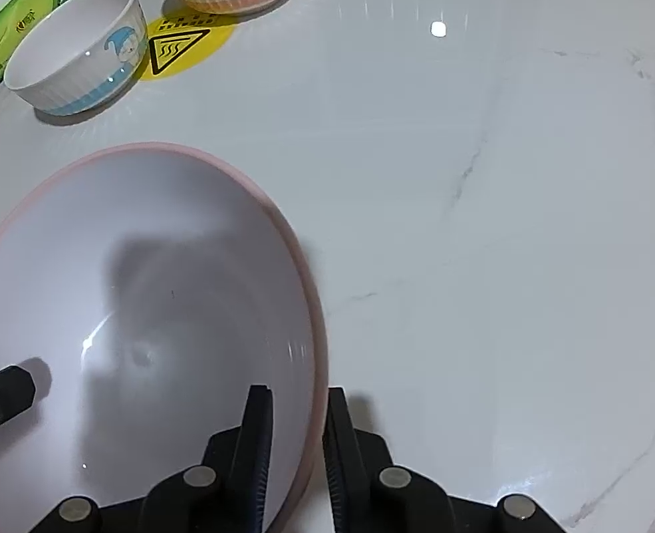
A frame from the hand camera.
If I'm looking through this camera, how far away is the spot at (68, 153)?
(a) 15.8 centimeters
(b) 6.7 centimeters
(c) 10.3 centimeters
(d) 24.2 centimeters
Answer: d
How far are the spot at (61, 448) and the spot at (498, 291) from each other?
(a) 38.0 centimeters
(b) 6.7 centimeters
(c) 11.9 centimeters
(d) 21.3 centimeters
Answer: d
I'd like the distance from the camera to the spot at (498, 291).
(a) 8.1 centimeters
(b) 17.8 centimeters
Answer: b
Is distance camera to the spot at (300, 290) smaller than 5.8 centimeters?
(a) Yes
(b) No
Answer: b
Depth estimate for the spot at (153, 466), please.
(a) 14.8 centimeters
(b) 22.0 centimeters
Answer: a
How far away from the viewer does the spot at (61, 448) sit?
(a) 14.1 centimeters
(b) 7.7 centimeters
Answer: a
